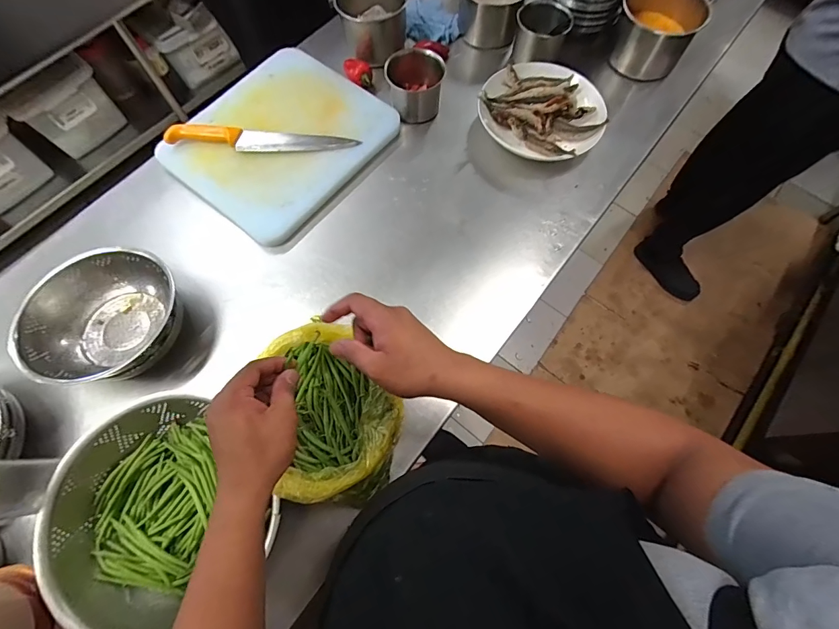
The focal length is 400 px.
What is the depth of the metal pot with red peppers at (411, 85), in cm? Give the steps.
Edges: (414, 47), (414, 124)
Real span across the view ~ 15.8 cm
Span in the image = 124 - 47 = 77 px
Distance from the camera = focal length * real span / span in the image = 400 * 15.8 / 77 = 82.1 cm
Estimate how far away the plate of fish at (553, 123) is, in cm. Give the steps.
Edges: (478, 111), (607, 111)
Real span across the view ~ 26.3 cm
Span in the image = 607 - 478 = 129 px
Distance from the camera = focal length * real span / span in the image = 400 * 26.3 / 129 = 81.6 cm
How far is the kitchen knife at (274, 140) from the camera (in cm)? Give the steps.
Edges: (165, 131), (348, 148)
Real span across the view ~ 36.0 cm
Span in the image = sqrt((348 - 165)**2 + (148 - 131)**2) = 184 px
Distance from the camera = focal length * real span / span in the image = 400 * 36.0 / 184 = 78.3 cm
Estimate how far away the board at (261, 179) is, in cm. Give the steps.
Edges: (210, 206), (344, 78)
Real span across the view ~ 37.6 cm
Span in the image = sqrt((344 - 210)**2 + (206 - 78)**2) = 185 px
Distance from the camera = focal length * real span / span in the image = 400 * 37.6 / 185 = 81.3 cm
